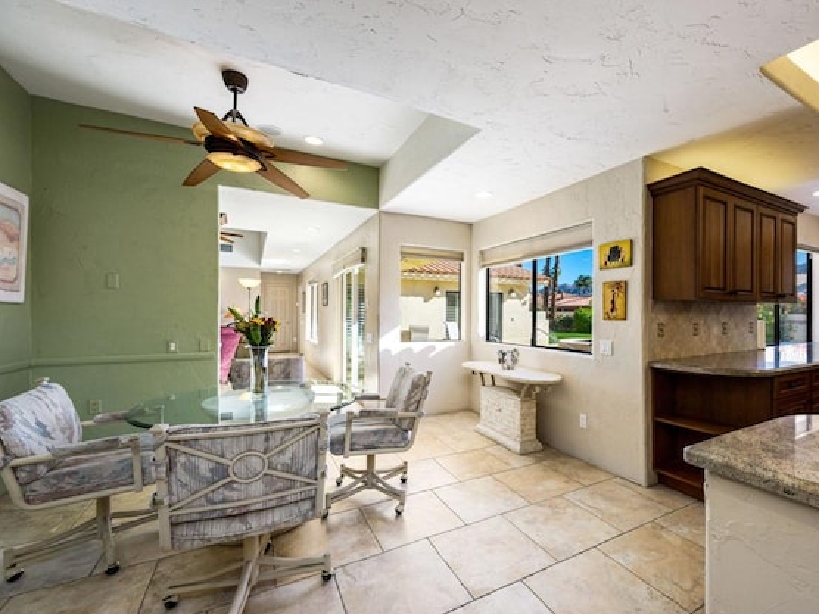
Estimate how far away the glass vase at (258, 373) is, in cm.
262.7
